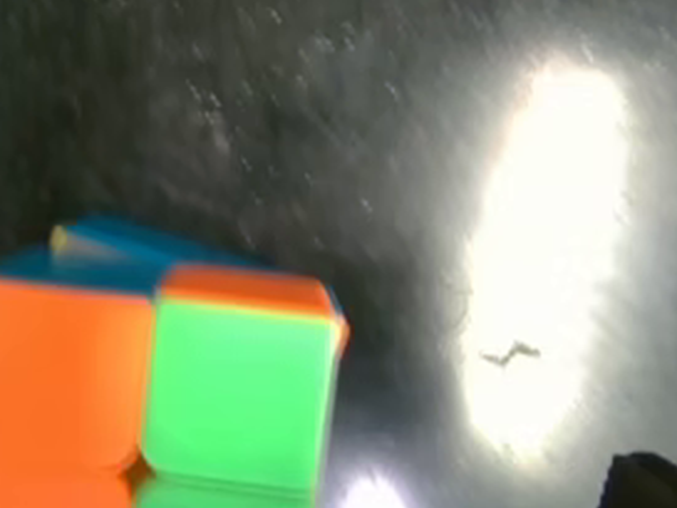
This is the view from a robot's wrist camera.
In this photo, does the surface at x=400, y=122 lie less than 36 cm from the point the shot was taken from? Reply YES or NO.
YES

depth of the surface at x=179, y=427
Answer in cm. Digits only.
11.0

Find the distance between the two-by-two puzzle cube at x=145, y=469 and the camera. Answer in cm. Digits only.
11.1

dist the two-by-two puzzle cube at x=145, y=469 to the surface at x=179, y=427? Answer in cm. Digits only.
0.8

depth from camera for the surface at x=626, y=254
Answer in cm. Digits only.
16.5

Check: the surface at x=452, y=85 nearer than 7 cm to camera? Reply YES or NO.
NO

Find the real distance, not the image one, between the surface at x=385, y=226 and the surface at x=400, y=122. Answer in cm. Digits only.
2.0

